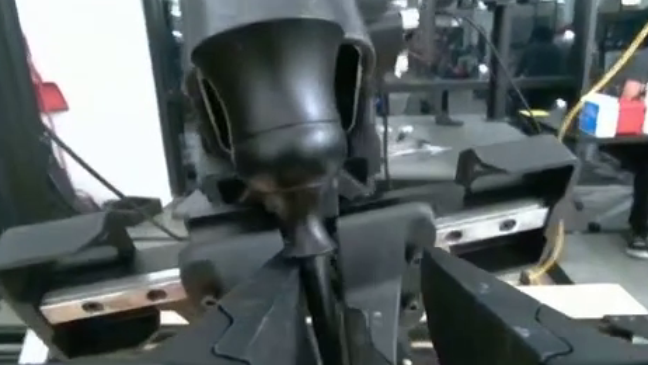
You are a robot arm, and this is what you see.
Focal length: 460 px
Q1. What distance separates the spot at pixel <429, 163> from the camera?
A1. ~910 millimeters.

Q2. Using depth, how far is the spot at pixel <216, 14> from the spot at pixel <429, 163>?
A2. ~846 millimeters.

Q3. Is the spot at pixel <135, 291> nearer to the camera than the spot at pixel <425, 129>, or the other way round?
A3. The spot at pixel <135, 291>.

Q4. The spot at pixel <216, 14> vs the spot at pixel <432, 134>: is the first one farther from the camera? Reply YES or NO.
A4. NO.

Q5. What's the length of the vector from the spot at pixel <547, 65> to the spot at pixel <135, 291>?
A5. ~4031 millimeters.

Q6. Could you estimate how far the spot at pixel <547, 65> is from the camera?
A6. ~3591 millimeters.

Q7. How far does the spot at pixel <129, 38> lie from the point of view of this shot?
A7. ~3240 millimeters.

